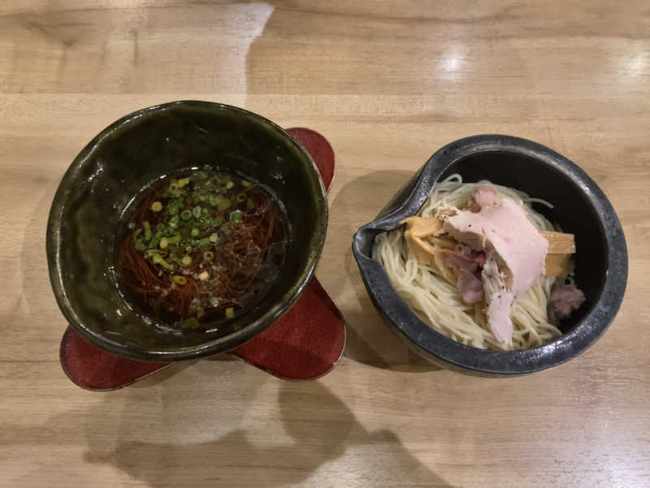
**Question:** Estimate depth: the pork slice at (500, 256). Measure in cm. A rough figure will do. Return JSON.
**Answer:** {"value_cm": 37}

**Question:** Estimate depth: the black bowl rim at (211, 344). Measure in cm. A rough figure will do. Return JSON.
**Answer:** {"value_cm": 30}

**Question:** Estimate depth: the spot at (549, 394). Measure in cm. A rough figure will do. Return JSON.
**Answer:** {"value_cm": 42}

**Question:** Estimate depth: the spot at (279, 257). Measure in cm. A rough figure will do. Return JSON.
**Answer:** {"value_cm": 40}

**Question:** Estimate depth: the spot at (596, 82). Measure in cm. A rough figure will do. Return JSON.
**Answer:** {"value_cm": 53}

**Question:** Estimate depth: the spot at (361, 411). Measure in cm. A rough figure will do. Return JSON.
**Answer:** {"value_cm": 41}

